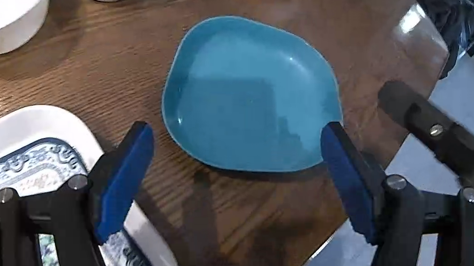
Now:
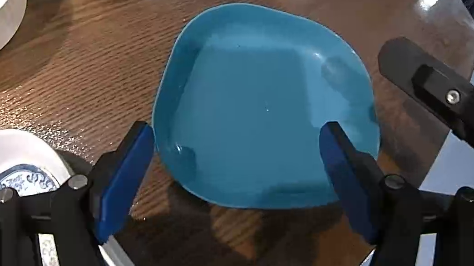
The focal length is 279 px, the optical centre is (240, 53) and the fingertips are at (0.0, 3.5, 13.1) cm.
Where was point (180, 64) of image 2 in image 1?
[183, 61]
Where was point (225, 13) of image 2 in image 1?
[220, 24]
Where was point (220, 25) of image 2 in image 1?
[216, 34]
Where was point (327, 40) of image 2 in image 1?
[305, 51]
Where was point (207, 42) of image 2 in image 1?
[203, 46]
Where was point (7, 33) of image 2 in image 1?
[31, 30]
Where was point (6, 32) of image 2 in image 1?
[31, 30]
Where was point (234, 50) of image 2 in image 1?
[225, 54]
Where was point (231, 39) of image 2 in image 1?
[226, 47]
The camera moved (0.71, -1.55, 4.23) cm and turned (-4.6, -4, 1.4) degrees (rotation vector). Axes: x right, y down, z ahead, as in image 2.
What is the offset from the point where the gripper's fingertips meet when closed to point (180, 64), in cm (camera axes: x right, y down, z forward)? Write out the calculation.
In image 1: (183, 61)
Lens distortion: small
Corrected for the turn = (183, 61) rotated by (4.6, 4, -1.4) degrees = (203, 40)
Shift in y = 40 - 64 = -24 px
Pixels from centre = 40 - 53 = -13 px
Depth = (focal length · move down - pixels from centre · move ahead) / shift = (279 · (-1.55) - (-13) · 4.23) / (-24) = (-432.45 - (-54.99)) / (-24) = -377.46 / (-24) = 15.7 cm
Right of the camera = (x - centre x) · depth / focal length = (180 - 240) · 15.7 / 279 = -3.4 cm
Down from the camera = (y - centre y) · depth / focal length = (64 - 53) · 15.7 / 279 = 0.6 cm
Offset = (right, down, depth) - fingertips = (-3.4, 0.6, 15.7) - (0.0, 3.5, 13.1) = (-3.4, -2.9, 2.6) cm
Is that point where the fingertips would close? no
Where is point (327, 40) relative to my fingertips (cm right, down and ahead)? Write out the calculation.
In image 1: (305, 51)
Lens distortion: too large to triangulate
Estimated depth ≈ 19.5 cm
Right of the camera ≈ 6.3 cm
Down from the camera ≈ -1.0 cm
Offset = (right, down, depth) - fingertips = (6.3, -1.0, 19.5) - (0.0, 3.5, 13.1) = (6.3, -4.5, 6.4) cm
Is that point where the fingertips would close? no
